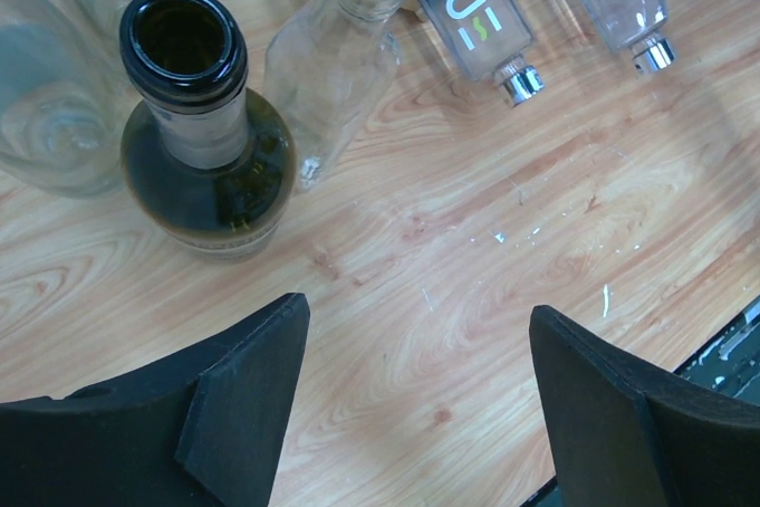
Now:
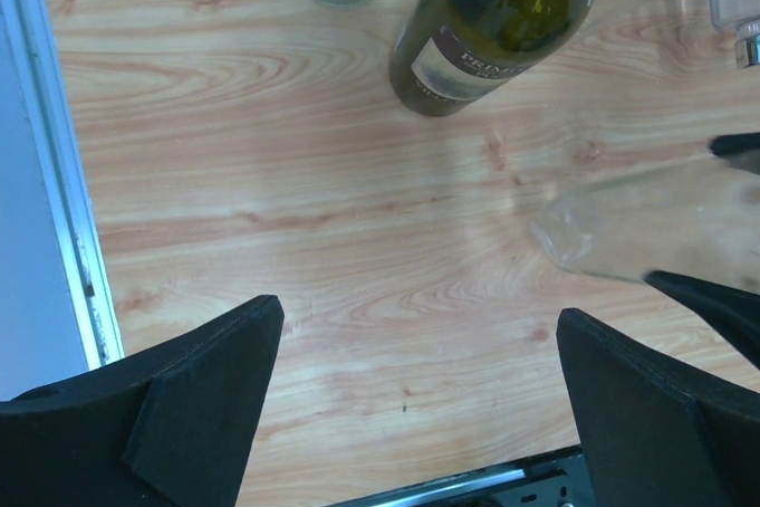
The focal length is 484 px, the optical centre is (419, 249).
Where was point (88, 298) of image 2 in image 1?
out of view
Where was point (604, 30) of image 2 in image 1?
[382, 112]
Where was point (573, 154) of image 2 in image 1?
[401, 235]
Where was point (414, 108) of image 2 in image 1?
[222, 260]
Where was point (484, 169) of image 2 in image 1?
[320, 285]
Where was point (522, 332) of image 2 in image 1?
[425, 421]
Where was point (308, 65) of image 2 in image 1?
[93, 261]
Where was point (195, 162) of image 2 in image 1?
out of view
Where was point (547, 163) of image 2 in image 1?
[380, 253]
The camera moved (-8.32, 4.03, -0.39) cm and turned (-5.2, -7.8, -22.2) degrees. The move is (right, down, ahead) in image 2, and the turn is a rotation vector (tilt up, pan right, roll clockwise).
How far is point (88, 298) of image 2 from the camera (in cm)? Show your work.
In image 1: out of view, so can't triangulate
Depth ≈ 36.2 cm
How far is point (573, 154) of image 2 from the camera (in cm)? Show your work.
In image 1: (401, 235)
Lens distortion: small
Corrected for the turn = (401, 235) rotated by (5.2, 7.8, 22.2) degrees = (481, 199)
Disparity in x = 481 - 573 = -92 px
Pixels from centre = 481 - 419 = 62 px
Depth = (focal length × move right - pixels from centre × move ahead) / disparity = (484 × (-8.32) - 62 × (-0.39)) / (-92) = (-4026.88 - (-24.18)) / (-92) = -4002.7 / (-92) = 43.5 cm
